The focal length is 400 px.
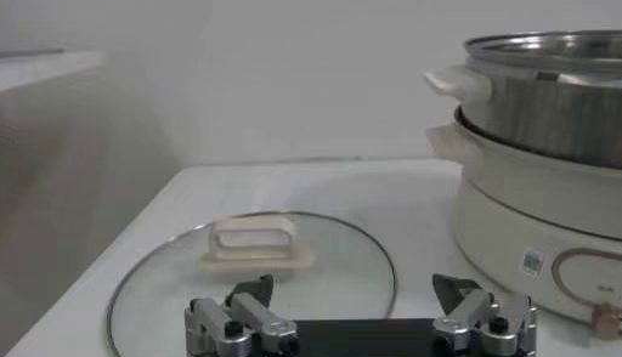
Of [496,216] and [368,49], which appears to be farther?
[368,49]

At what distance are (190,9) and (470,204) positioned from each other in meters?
0.52

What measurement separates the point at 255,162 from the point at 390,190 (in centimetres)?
26.3

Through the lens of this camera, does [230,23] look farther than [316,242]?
Yes

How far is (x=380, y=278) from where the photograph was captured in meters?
0.41

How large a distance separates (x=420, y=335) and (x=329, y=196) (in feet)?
1.45

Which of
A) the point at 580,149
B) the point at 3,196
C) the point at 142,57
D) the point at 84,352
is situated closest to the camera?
the point at 580,149

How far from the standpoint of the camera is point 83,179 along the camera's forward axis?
0.76 metres

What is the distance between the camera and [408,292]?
1.271 feet

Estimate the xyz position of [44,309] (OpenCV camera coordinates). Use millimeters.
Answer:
(-579, 284, 887)

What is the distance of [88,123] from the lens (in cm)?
72.3

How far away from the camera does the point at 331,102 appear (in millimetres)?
687

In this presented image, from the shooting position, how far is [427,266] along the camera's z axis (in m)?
0.42

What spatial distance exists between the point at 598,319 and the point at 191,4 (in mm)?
658

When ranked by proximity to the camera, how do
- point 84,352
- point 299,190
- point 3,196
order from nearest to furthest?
1. point 84,352
2. point 299,190
3. point 3,196

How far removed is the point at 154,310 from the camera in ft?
1.27

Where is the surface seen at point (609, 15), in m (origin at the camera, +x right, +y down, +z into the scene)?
(0.473, -0.259, 0.606)

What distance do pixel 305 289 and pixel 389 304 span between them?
8.5 centimetres

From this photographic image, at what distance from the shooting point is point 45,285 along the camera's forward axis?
86.3cm

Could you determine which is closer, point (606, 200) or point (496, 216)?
point (606, 200)

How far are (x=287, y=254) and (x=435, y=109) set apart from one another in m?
0.42

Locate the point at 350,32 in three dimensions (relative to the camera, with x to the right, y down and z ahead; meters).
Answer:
(0.064, -0.233, 0.640)

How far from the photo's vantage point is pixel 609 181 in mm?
269
